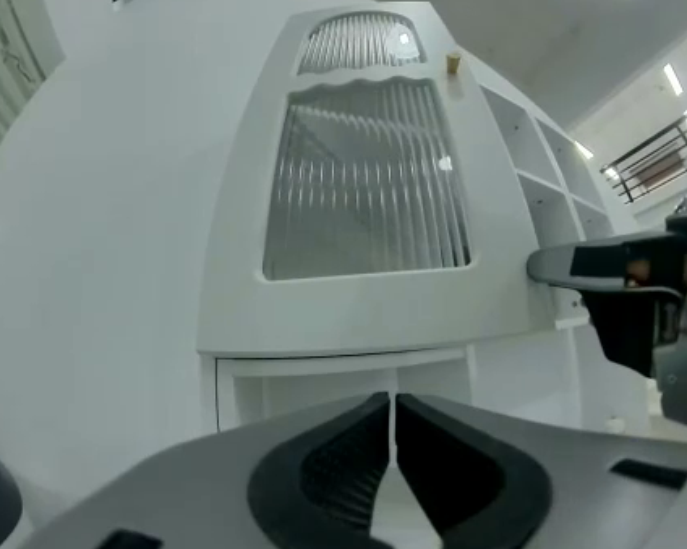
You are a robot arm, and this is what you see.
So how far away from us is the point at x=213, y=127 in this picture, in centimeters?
58.2cm
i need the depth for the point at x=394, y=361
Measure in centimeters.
24.4cm
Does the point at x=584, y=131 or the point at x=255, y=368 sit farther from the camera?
the point at x=584, y=131
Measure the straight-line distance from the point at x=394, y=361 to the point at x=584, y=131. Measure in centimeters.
757.4cm
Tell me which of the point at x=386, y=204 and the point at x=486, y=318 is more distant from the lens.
the point at x=386, y=204
